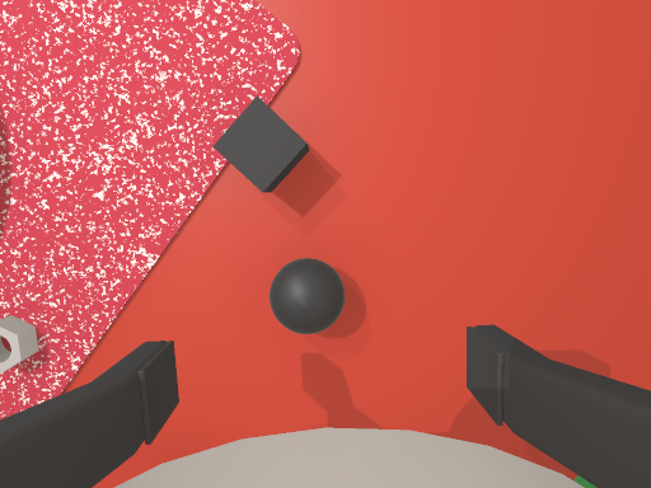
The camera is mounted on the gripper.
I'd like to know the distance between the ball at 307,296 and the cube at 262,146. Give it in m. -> 0.074 m
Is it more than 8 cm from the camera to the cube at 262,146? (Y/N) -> Y
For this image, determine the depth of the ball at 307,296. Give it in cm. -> 18.6 cm
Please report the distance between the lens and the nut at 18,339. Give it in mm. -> 213 mm
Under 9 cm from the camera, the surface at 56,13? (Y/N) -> N
